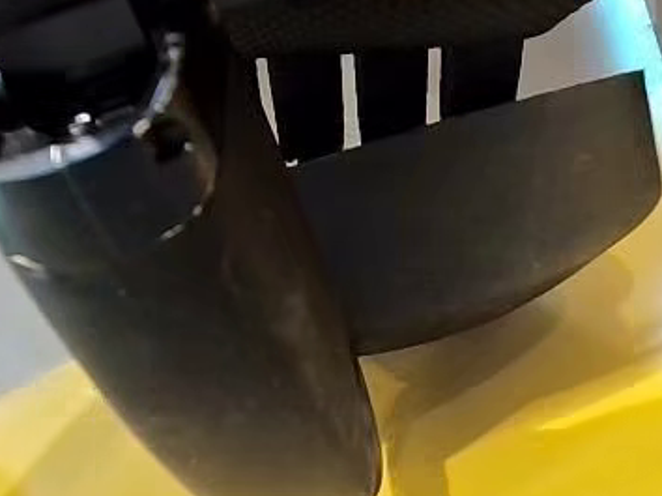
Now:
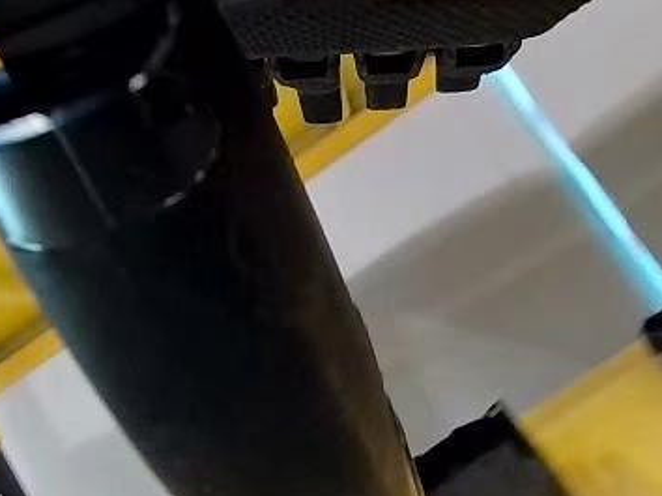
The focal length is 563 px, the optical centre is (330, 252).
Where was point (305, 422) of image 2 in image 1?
on the gripper
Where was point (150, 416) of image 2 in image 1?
on the gripper
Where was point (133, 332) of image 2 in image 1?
on the gripper
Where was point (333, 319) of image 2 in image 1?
on the gripper
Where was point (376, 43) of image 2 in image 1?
on the gripper
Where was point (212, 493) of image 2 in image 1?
on the gripper
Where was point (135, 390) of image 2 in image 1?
on the gripper
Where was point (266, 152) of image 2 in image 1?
on the gripper
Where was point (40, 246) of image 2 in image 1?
on the gripper
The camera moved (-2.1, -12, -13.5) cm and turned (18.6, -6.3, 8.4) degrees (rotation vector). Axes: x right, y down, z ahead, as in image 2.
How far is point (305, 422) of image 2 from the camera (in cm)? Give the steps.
Match in image 1: it moves with the camera, so can't triangulate
Depth by eye ≈ 6.7 cm
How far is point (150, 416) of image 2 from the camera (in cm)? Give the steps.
Match in image 1: it moves with the camera, so can't triangulate
Depth by eye ≈ 6.2 cm
